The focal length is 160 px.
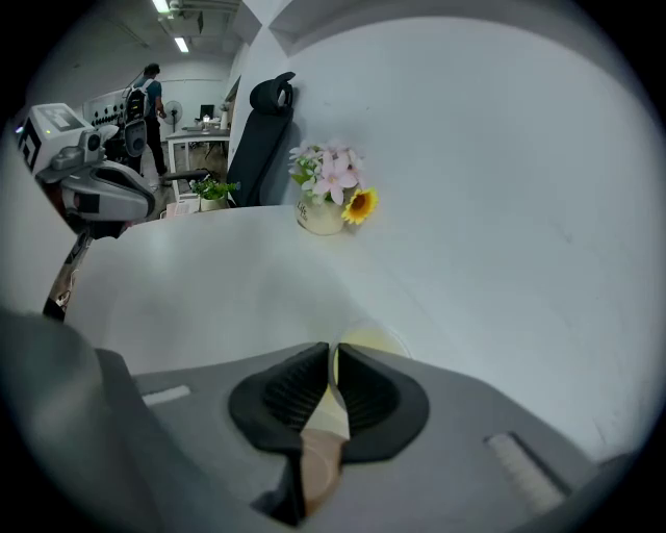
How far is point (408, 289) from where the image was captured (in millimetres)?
309

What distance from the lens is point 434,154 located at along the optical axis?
20.8 centimetres

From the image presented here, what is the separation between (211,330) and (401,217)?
356 mm

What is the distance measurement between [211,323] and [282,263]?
0.461 ft

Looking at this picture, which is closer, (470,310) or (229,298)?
(229,298)

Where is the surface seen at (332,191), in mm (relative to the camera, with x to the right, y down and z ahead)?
(-4, -118, 237)

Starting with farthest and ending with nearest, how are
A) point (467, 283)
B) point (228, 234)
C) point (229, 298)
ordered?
1. point (228, 234)
2. point (467, 283)
3. point (229, 298)

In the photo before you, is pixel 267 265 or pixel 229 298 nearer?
pixel 229 298

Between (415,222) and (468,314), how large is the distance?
0.194 m

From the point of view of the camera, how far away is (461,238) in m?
0.213

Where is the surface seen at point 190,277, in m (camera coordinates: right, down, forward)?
(-0.212, 0.018, 0.183)

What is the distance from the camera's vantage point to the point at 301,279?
25.1cm

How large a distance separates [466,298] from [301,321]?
273 mm

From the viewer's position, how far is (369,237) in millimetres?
361

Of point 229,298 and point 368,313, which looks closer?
point 229,298

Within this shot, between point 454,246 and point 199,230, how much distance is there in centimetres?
46.3

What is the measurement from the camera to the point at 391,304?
275 millimetres

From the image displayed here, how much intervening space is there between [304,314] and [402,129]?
1.223 feet

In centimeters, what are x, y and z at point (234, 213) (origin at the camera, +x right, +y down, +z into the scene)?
(-22.6, -11.5, 30.9)

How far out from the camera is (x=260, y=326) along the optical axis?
0.588 ft

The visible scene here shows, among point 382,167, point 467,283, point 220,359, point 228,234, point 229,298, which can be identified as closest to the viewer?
point 220,359

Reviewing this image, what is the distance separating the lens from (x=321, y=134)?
0.404 m

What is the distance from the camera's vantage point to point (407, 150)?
241 mm
